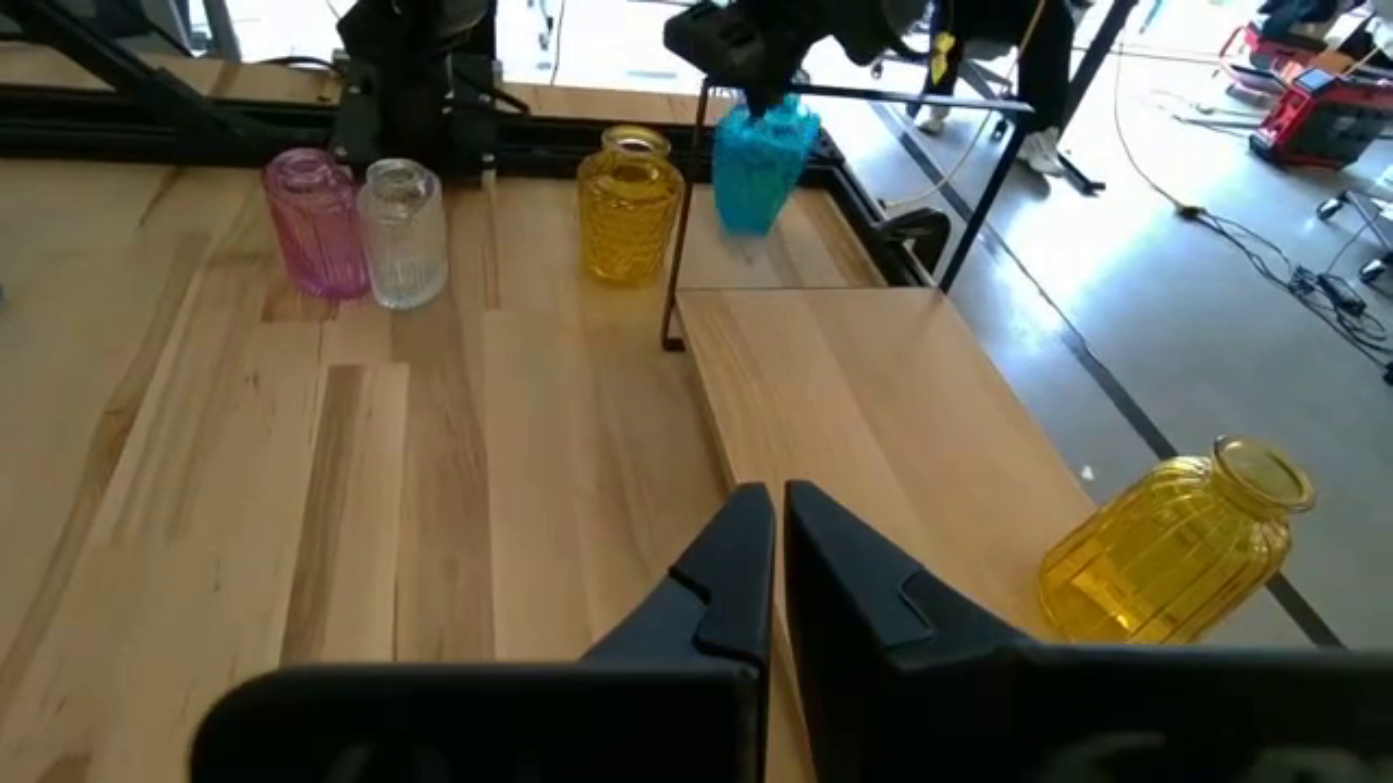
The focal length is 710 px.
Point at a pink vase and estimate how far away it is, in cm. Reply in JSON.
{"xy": [307, 183], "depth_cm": 42.0}
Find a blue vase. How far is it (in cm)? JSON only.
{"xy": [762, 144], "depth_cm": 52.0}
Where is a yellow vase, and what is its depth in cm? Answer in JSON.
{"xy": [1182, 544], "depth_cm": 27.1}
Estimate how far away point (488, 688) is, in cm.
3.4
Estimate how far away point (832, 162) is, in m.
0.677
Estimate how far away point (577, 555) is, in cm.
35.9
